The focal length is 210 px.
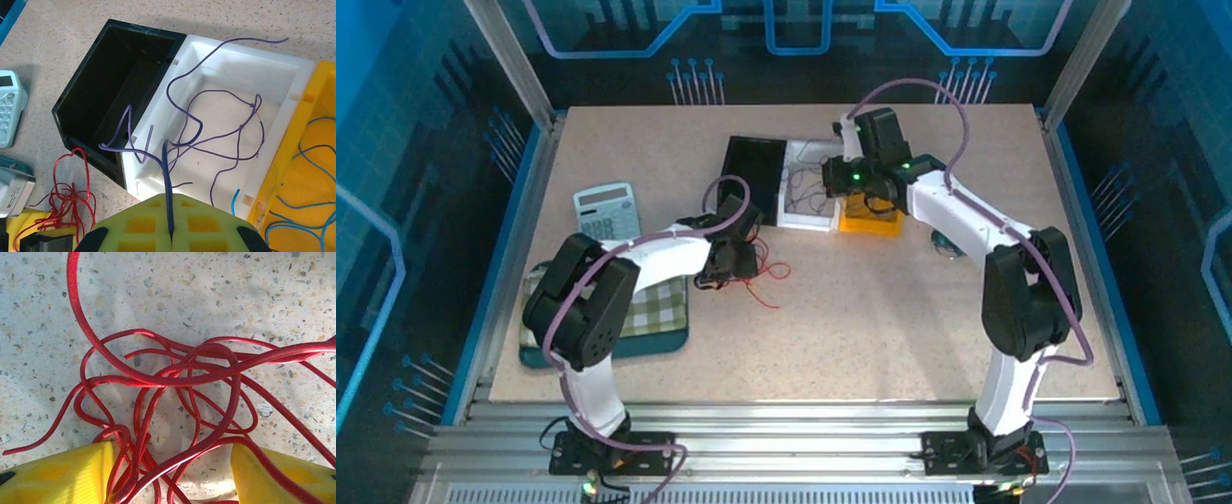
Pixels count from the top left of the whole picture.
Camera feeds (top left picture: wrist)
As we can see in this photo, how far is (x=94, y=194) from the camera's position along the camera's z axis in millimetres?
285

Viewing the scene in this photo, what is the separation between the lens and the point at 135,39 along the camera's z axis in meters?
0.26

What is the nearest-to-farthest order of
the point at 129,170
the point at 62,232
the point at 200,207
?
the point at 200,207 → the point at 129,170 → the point at 62,232

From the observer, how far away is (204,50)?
0.21 m

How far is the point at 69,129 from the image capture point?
0.27 meters

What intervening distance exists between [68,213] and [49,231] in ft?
0.19

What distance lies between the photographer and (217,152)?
0.24 m

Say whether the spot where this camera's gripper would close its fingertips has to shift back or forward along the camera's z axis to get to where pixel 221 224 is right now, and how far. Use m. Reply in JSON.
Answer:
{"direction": "back", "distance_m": 0.028}

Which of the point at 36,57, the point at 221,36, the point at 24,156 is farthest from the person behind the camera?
the point at 36,57

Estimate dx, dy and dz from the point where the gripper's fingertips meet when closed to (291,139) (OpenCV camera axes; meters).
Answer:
(0.091, -0.026, 0.060)

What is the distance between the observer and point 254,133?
0.770 ft

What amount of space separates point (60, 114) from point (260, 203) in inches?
9.33

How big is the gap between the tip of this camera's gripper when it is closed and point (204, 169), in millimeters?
155

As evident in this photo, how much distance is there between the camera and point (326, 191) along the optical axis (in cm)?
19.5

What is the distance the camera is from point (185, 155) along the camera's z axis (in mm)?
255

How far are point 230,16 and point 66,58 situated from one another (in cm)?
30.8

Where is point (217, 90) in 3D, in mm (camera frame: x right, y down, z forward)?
(63, -48, 264)

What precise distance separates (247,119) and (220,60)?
0.08 m

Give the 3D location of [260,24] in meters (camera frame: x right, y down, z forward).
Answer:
(0.125, -0.141, 0.279)

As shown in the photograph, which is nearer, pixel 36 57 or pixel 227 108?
pixel 227 108

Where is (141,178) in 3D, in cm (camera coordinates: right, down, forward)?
(-3.0, 5.5, 22.5)

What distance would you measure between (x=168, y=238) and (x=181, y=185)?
0.19m

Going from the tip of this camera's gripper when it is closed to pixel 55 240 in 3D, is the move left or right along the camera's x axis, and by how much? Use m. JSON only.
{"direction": "left", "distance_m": 0.120}

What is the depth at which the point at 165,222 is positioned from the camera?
0.216 ft

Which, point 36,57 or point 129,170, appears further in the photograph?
point 36,57

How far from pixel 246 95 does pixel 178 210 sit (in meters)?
0.21

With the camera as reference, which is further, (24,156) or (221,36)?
(24,156)
